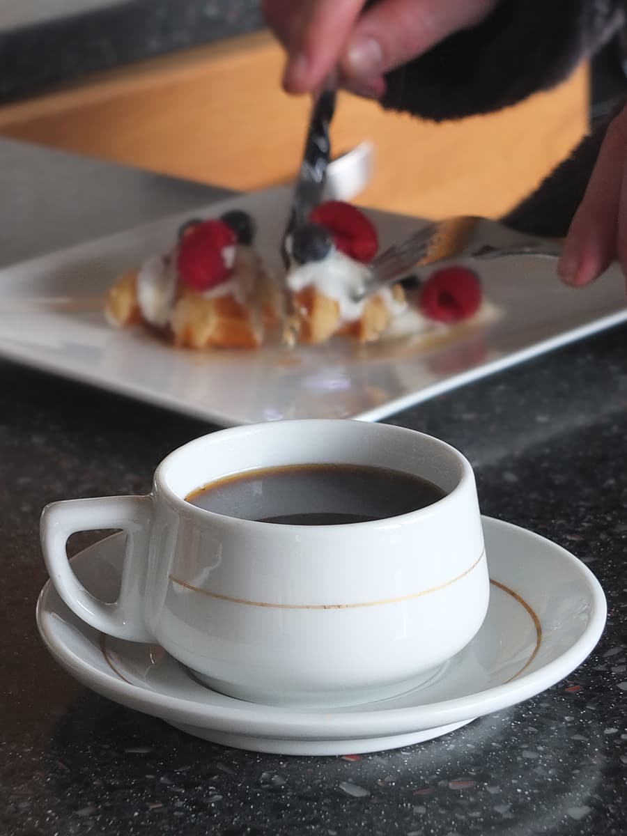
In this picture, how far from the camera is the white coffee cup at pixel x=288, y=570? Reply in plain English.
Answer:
The white coffee cup at pixel x=288, y=570 lies at roughly 494 mm from the camera.
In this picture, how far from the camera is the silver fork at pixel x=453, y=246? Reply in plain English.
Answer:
The silver fork at pixel x=453, y=246 lies at roughly 756 mm from the camera.
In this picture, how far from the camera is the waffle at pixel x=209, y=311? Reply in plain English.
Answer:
The waffle at pixel x=209, y=311 lies at roughly 788 mm from the camera.
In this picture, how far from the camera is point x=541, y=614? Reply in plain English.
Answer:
Point x=541, y=614 lies at roughly 532 mm from the camera.
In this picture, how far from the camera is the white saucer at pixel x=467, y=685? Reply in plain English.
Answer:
The white saucer at pixel x=467, y=685 lies at roughly 514 mm from the camera.
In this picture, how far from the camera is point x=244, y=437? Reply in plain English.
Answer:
Point x=244, y=437 lies at roughly 538 mm from the camera.
